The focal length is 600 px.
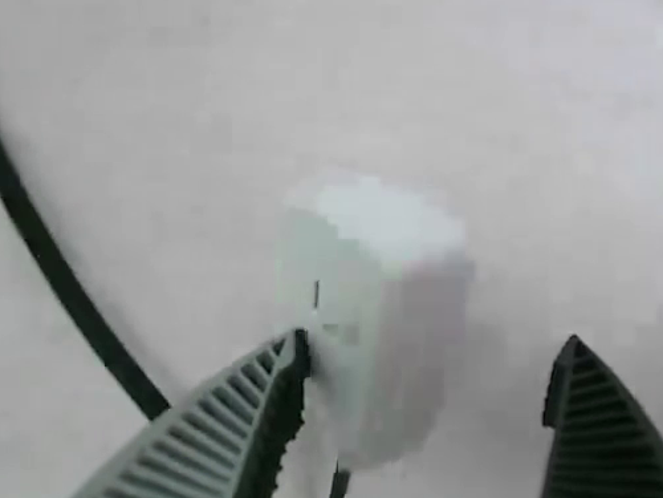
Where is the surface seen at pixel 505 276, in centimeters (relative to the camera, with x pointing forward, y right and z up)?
(12.1, 3.5, -0.6)

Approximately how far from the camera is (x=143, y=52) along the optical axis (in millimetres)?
97

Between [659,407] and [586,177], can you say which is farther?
[659,407]

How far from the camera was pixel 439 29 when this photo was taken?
95 millimetres

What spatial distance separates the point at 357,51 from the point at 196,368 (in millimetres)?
75

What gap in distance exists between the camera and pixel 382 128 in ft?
0.341

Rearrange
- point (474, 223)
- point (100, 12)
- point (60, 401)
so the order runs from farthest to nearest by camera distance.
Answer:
point (60, 401), point (474, 223), point (100, 12)

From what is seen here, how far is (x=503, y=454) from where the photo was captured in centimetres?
14.8

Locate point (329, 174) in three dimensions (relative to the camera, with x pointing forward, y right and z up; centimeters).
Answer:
(10.9, 0.0, 1.3)

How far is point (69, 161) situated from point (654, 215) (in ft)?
0.353

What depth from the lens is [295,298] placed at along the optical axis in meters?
0.123

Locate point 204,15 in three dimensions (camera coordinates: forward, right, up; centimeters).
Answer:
(9.3, -2.0, 3.6)

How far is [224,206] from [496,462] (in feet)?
0.306

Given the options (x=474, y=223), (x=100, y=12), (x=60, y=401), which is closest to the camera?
(x=100, y=12)

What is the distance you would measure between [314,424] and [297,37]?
8.9 cm

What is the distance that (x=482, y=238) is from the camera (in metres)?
0.116

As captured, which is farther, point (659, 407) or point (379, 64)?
point (659, 407)

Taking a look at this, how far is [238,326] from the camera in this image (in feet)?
0.412

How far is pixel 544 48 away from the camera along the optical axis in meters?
0.098

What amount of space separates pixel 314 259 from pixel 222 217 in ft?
0.065

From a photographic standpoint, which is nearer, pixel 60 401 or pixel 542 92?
pixel 542 92

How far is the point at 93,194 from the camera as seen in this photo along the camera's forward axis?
109 mm

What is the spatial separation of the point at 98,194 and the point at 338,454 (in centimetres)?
8.3
